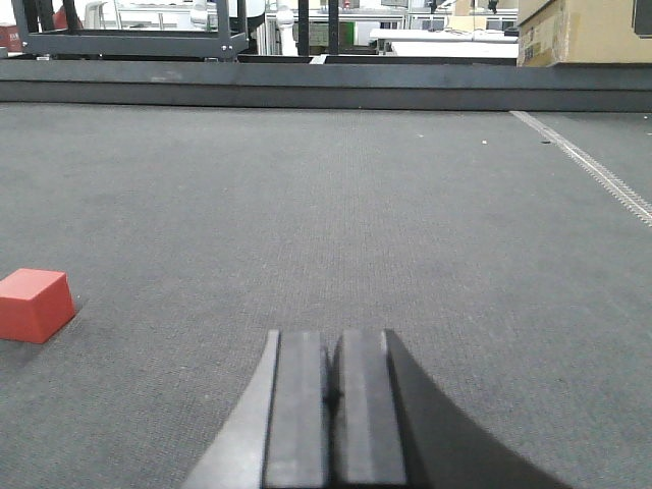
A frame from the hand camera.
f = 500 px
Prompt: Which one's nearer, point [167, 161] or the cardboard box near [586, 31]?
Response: Point [167, 161].

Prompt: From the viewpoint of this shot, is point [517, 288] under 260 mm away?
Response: No.

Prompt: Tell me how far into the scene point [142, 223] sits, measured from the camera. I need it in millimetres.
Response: 502 mm.

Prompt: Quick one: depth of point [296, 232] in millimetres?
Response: 481 mm.

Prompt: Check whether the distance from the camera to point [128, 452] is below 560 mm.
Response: Yes.

